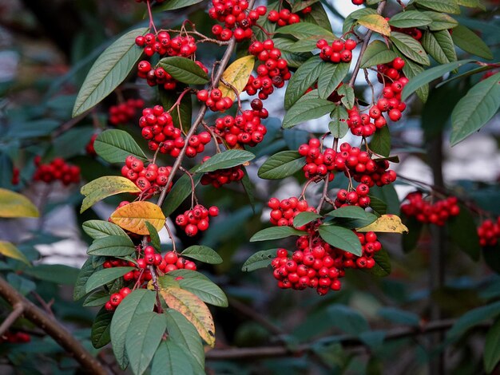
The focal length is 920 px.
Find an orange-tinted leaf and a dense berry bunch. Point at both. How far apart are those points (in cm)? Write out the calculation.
Orange-tinted leaf: at (191, 310), depth ≈ 50.6 cm
Dense berry bunch: at (321, 263), depth ≈ 53.3 cm
Gap in the image plane ≈ 7.7 cm
Depth gap = 53.3 - 50.6 = 2.7 cm
Total distance = sqrt(gap in the image plane^2 + depth gap^2) = sqrt(7.7^2 + 2.7^2) = 8.2 cm
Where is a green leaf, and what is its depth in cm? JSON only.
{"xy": [109, 71], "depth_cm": 59.5}
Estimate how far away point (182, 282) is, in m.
0.52
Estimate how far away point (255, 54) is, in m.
0.60
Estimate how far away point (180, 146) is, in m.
0.57
